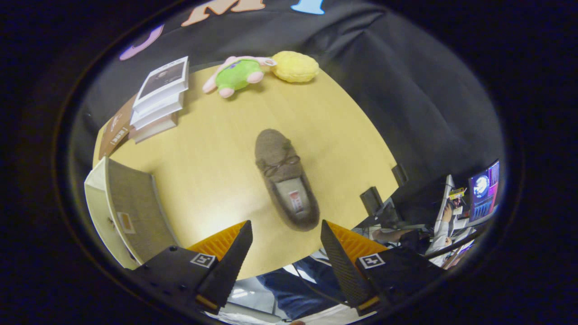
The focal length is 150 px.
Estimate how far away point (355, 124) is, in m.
0.412
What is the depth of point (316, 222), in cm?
25.3
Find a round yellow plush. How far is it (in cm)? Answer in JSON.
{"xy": [295, 67], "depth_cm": 35.6}
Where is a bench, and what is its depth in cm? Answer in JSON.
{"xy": [212, 157], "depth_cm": 30.5}
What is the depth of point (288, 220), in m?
0.243
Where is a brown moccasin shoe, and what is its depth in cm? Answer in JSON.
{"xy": [285, 178], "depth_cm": 24.6}
